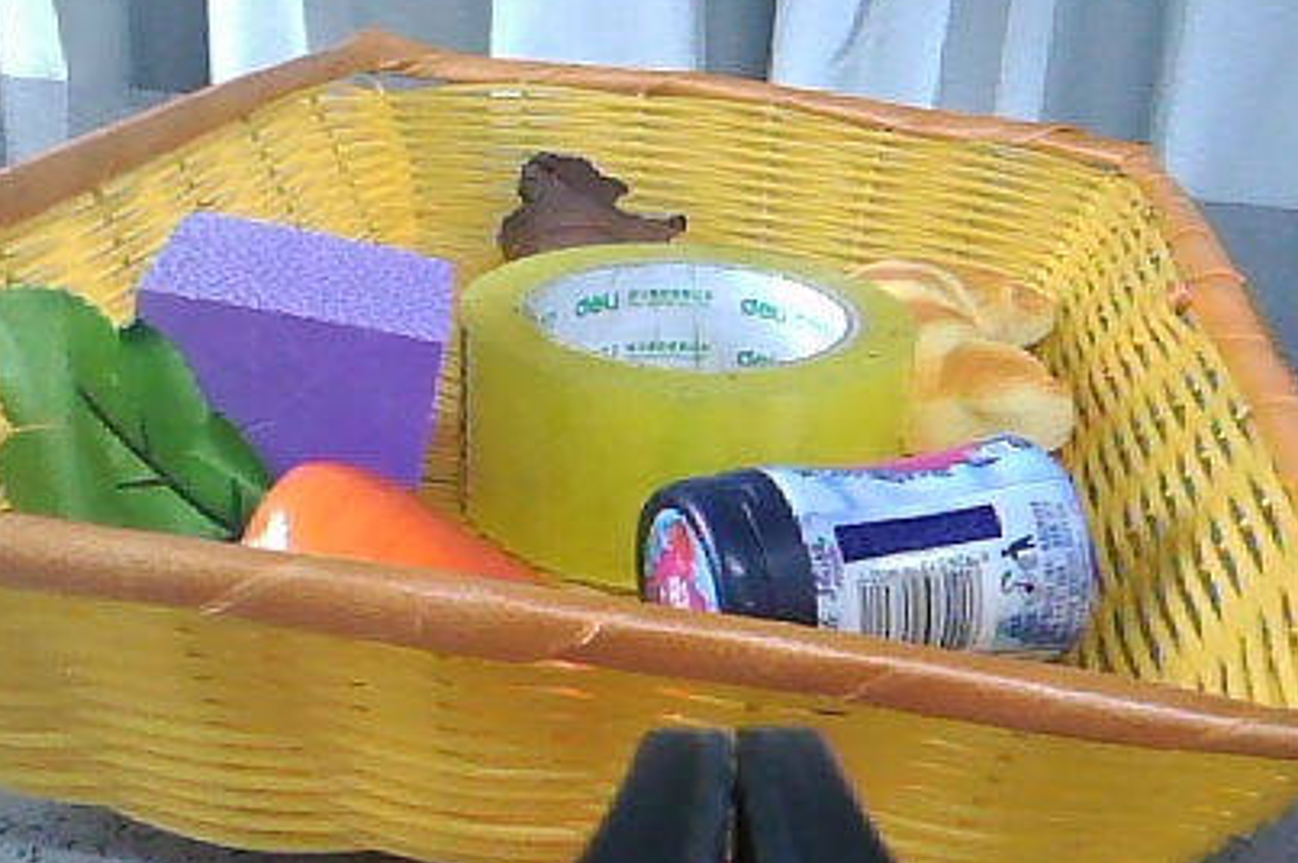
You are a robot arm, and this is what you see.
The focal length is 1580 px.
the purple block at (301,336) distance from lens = 12.6 in
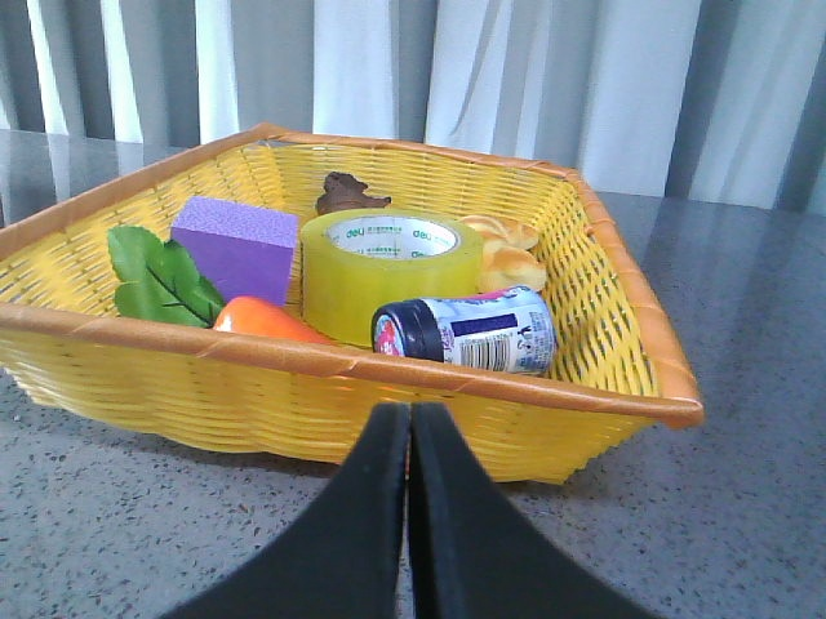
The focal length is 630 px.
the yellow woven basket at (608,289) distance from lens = 13.0 in
